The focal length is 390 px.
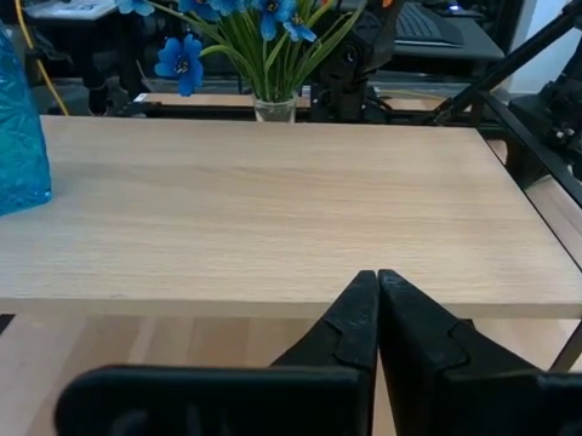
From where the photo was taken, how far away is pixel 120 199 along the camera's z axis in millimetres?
248

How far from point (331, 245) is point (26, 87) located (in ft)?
0.564

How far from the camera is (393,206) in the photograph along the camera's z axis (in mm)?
240

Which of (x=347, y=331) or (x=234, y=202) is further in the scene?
(x=234, y=202)

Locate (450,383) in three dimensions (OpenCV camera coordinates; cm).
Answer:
(2.2, 2.3, 5.3)

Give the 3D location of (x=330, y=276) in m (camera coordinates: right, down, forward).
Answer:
(0.020, 0.029, 0.193)

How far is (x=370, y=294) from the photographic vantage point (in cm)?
8.6

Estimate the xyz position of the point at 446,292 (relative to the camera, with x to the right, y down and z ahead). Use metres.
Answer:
(0.075, 0.036, 0.182)

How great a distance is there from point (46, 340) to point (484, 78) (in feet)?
2.127

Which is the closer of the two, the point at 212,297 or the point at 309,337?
the point at 309,337

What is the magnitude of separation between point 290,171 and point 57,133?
18.8 centimetres

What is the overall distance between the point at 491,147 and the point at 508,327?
0.165m

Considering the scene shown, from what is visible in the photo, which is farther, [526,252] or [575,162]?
[575,162]

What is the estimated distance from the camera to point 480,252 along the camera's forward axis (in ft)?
0.670

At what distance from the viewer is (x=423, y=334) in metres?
0.066

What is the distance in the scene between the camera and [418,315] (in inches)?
2.92

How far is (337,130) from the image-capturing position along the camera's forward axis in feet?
1.079

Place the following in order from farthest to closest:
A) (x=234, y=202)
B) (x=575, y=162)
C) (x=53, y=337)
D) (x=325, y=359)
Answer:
(x=575, y=162) > (x=53, y=337) > (x=234, y=202) > (x=325, y=359)

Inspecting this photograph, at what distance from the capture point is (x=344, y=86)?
599 mm

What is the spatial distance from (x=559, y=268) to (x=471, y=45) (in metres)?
0.833

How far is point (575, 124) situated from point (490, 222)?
0.958 feet

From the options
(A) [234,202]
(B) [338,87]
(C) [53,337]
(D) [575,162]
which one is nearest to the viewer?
(A) [234,202]

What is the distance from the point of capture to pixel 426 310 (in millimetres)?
76
